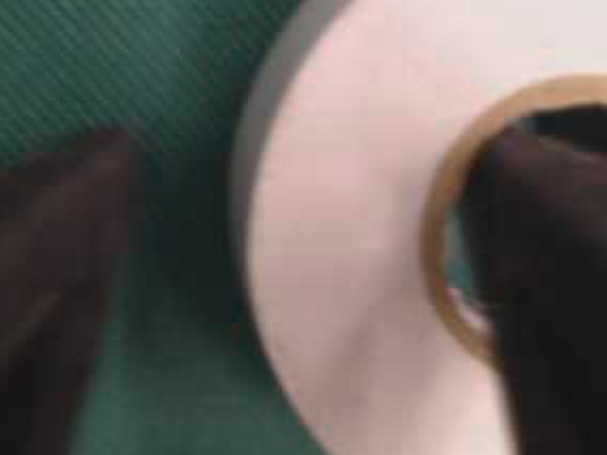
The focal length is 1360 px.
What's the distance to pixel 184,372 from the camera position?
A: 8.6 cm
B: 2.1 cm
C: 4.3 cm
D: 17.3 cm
D: 17.3 cm
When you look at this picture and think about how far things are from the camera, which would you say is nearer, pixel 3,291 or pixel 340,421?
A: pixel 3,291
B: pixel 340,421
A: pixel 3,291
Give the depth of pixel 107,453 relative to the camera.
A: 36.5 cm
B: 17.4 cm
B: 17.4 cm
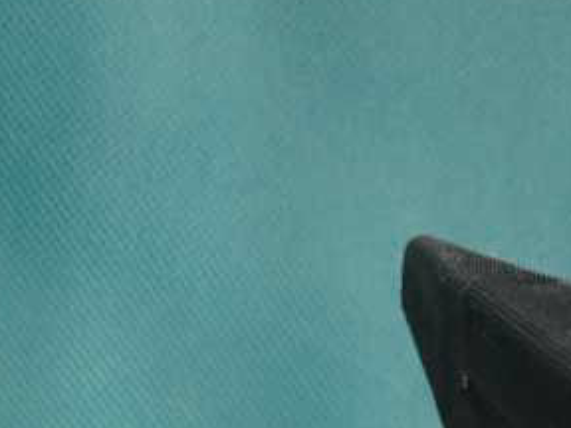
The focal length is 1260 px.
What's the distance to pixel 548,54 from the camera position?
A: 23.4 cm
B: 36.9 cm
A: 23.4 cm
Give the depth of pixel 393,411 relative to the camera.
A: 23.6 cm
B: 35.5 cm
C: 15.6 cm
A: 23.6 cm
